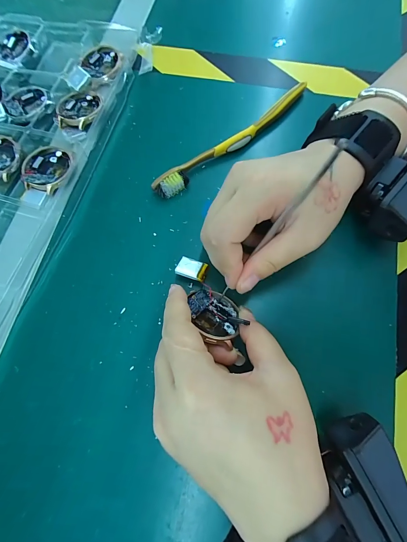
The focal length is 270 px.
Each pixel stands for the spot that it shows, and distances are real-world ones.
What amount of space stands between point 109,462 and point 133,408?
35 mm

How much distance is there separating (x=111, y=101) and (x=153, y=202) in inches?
4.73

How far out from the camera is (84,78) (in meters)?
0.259

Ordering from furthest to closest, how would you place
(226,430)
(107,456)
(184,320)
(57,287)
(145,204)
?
(145,204) → (57,287) → (107,456) → (184,320) → (226,430)

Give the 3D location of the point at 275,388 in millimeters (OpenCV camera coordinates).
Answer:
(37, 60, 140)

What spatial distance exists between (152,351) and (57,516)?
114mm

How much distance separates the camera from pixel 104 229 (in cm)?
23.2

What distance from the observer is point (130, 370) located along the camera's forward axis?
0.196 meters

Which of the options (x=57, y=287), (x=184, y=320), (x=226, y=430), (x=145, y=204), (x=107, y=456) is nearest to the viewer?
(x=226, y=430)

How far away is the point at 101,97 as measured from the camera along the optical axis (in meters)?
0.270

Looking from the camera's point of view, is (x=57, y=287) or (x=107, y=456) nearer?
(x=107, y=456)

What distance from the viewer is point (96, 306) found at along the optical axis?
0.212 m

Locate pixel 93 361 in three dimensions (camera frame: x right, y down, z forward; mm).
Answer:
(-80, 67, 199)

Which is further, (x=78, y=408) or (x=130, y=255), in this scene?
(x=130, y=255)

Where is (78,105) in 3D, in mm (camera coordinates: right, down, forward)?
(-126, -167, 272)

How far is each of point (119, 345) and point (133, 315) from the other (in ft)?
0.080

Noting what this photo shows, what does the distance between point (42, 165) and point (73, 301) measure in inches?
5.25

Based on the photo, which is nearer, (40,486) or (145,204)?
(40,486)

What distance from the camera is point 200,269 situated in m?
0.210

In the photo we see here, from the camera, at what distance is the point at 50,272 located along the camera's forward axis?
22.2 centimetres

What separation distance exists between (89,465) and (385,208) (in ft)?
0.864

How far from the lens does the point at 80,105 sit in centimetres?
27.3

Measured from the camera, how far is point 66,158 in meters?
0.251
